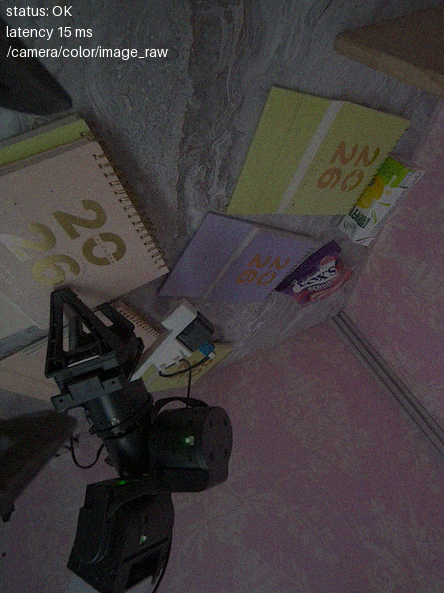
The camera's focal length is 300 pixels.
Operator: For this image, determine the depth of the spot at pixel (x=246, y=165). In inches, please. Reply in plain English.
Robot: Its depth is about 13.1 in.
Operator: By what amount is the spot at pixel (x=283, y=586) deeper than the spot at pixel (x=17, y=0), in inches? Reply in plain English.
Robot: Looks like 18.6 in.
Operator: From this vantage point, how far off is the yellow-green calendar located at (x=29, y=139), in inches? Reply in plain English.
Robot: The depth is 8.7 in.
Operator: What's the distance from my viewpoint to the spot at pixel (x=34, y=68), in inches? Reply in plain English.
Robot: Somewhere near 2.8 in.
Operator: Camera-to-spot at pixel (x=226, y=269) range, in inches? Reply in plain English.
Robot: Approximately 18.1 in.
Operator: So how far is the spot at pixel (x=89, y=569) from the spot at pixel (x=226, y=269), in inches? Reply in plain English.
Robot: ~13.5 in
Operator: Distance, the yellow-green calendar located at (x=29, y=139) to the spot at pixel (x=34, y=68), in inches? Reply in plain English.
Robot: The distance is about 7.4 in.
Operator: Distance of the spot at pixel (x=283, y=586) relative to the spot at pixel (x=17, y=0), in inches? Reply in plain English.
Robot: approx 35.6 in
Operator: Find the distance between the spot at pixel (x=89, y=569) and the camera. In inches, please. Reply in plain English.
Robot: 11.4 in, roughly.
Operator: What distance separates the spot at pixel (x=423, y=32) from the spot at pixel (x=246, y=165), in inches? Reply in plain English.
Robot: I'd say 7.5 in.
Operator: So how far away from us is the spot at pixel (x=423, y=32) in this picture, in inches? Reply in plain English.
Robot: Its depth is about 9.6 in.
